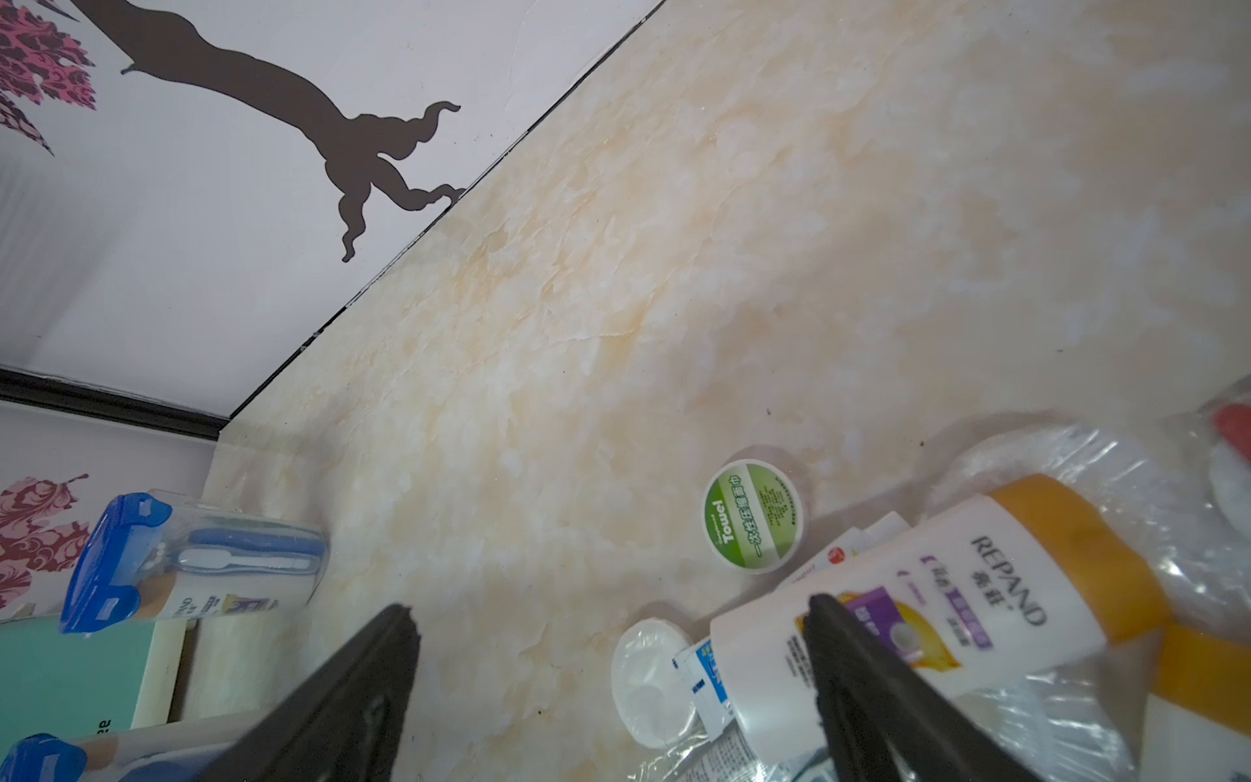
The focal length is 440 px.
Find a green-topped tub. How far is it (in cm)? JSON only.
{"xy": [753, 514], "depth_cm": 20.4}
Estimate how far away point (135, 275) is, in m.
0.537
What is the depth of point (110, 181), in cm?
45.3
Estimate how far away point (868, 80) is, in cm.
25.1
